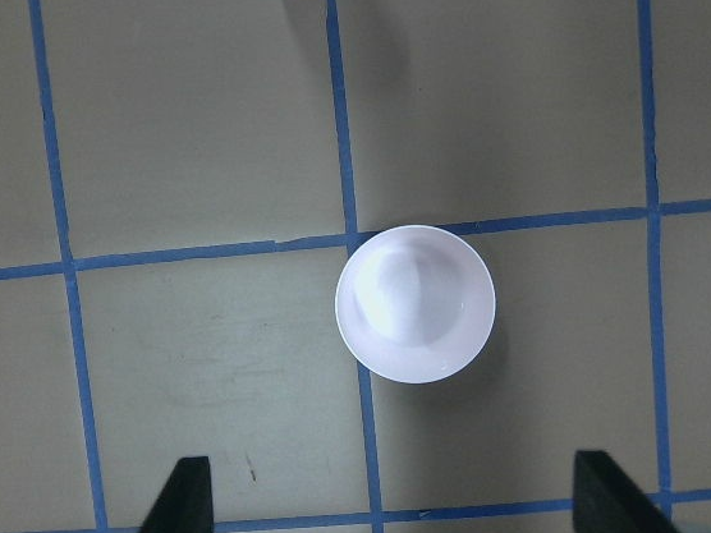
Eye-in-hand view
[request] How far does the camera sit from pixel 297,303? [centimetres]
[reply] 48.9 cm
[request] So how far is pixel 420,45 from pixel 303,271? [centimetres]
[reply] 20.3 cm
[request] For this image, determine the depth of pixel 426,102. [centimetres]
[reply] 46.7 cm
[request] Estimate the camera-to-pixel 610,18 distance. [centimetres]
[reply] 45.6 cm
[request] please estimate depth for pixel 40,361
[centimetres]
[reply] 50.2 cm
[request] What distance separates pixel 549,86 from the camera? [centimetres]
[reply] 46.3 cm
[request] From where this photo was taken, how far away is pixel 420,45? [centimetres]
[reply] 46.3 cm
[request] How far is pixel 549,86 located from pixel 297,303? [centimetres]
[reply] 26.5 cm
